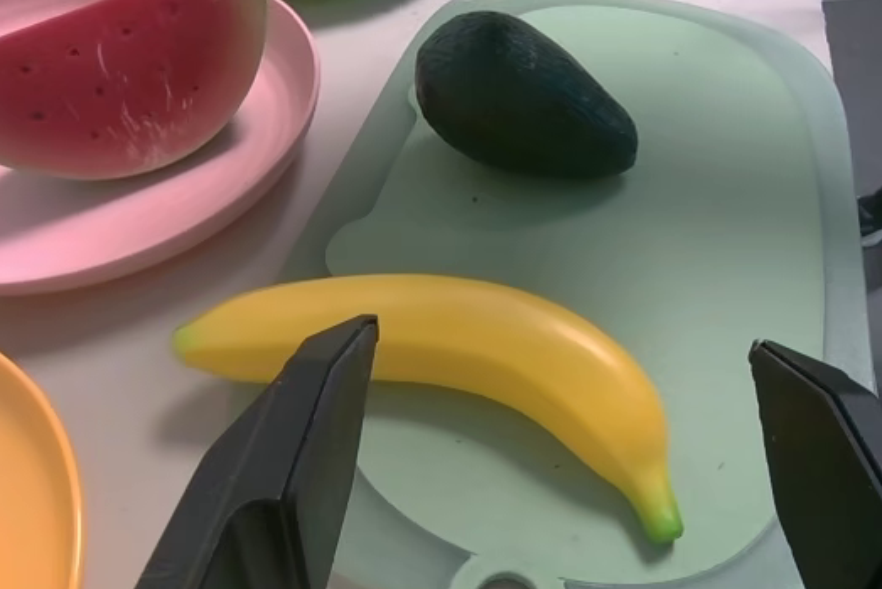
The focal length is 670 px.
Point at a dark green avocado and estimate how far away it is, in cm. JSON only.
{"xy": [500, 90], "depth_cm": 25.2}
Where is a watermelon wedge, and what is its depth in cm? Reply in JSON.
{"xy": [110, 90], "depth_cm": 23.9}
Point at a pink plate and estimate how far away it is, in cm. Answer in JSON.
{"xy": [46, 233], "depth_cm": 24.9}
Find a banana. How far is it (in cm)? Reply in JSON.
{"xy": [493, 340], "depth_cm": 19.8}
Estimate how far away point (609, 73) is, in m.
0.337
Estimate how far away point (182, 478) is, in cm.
20.3
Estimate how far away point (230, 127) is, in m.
0.287
